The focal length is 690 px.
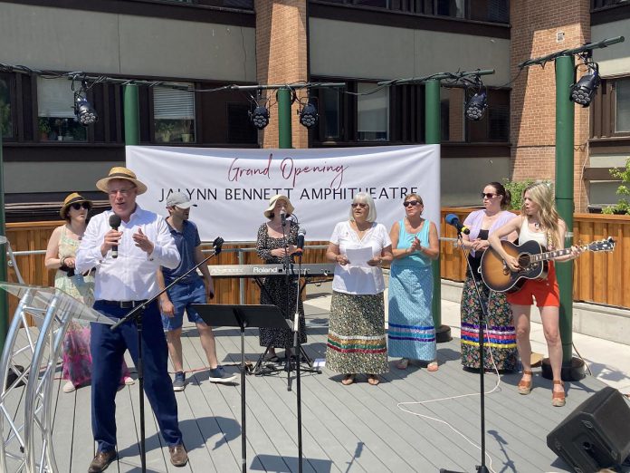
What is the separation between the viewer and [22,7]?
12289 mm

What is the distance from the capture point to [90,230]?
16.2 feet

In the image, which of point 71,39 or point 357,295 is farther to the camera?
point 71,39

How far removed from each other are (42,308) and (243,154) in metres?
5.33

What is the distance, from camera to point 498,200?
6.77 meters

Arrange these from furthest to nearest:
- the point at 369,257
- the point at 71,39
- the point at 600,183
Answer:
the point at 600,183 > the point at 71,39 > the point at 369,257

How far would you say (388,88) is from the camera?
15.7 m

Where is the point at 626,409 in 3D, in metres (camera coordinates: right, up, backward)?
(2.20, -1.22, -4.86)

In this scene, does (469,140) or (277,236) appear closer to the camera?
(277,236)

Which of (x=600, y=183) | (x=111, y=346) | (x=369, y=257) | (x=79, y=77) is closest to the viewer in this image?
(x=111, y=346)

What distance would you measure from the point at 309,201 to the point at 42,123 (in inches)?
268

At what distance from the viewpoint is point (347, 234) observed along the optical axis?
6766 millimetres

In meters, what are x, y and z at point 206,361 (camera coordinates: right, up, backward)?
(-1.20, -1.38, -7.66)

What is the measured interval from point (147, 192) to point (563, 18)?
11449mm

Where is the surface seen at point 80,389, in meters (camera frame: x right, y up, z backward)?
(-2.26, -1.47, -6.64)

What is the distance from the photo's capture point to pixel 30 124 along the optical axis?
502 inches

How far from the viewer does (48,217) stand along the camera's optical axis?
12.3 meters

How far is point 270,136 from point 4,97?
5135 millimetres

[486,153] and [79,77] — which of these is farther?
[486,153]

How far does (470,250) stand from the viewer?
675 cm

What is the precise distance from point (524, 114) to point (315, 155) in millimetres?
9734

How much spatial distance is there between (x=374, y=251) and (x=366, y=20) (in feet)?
31.9

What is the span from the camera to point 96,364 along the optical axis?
4.82 meters
